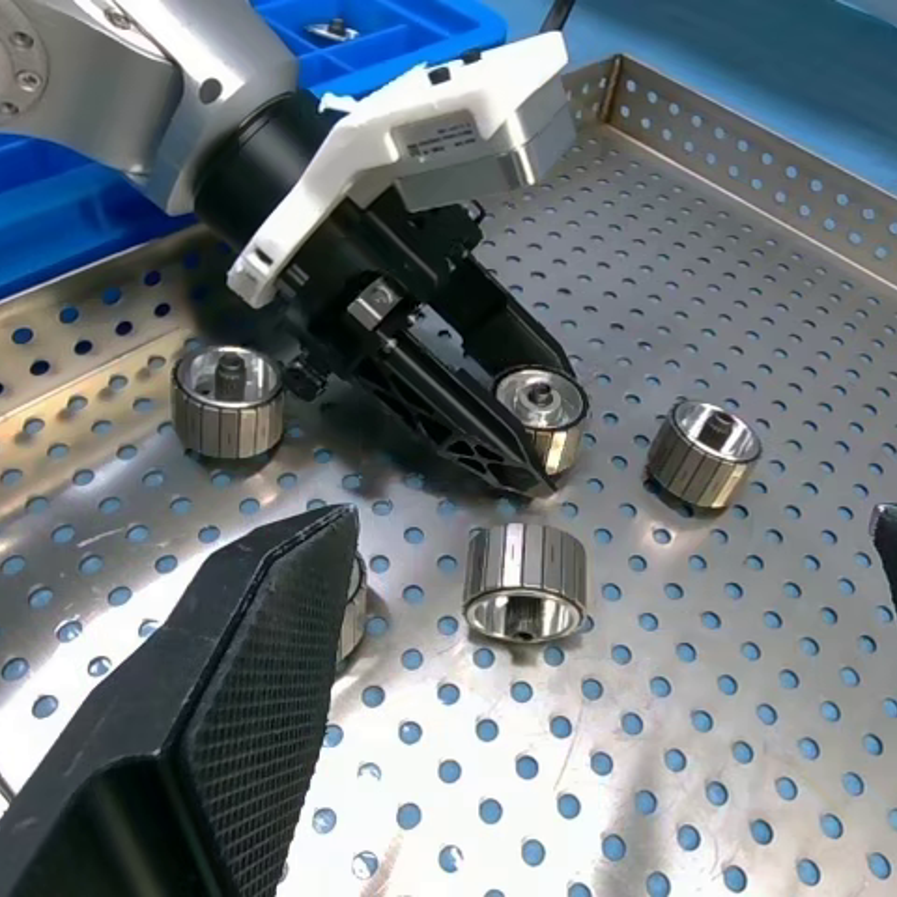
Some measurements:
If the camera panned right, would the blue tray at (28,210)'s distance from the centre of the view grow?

Yes

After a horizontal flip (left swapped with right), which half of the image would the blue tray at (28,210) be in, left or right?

Right

